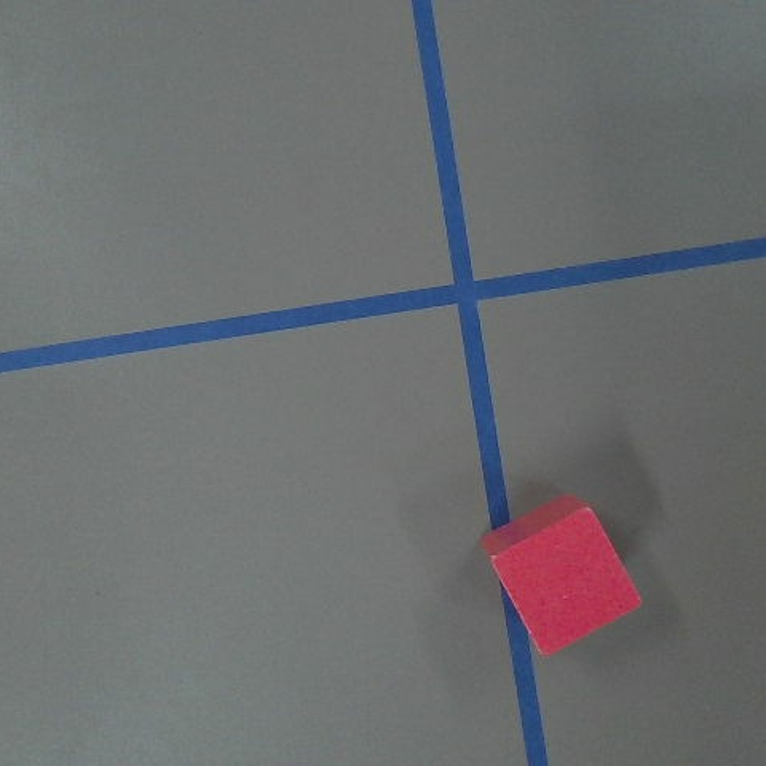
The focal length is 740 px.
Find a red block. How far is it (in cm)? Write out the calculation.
Pixel: (562, 573)
Endpoints: (529, 512), (593, 630)
Apparent span = sqrt((593 - 529)^2 + (630 - 512)^2) = 134 px
Physical span: about 6.1 cm
Distance from the camera = focal length * physical span / apparent span = 740 * 6.1 / 134 = 33.7 cm
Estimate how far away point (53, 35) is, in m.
0.38
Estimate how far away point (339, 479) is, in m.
0.38
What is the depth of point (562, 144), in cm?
37.9
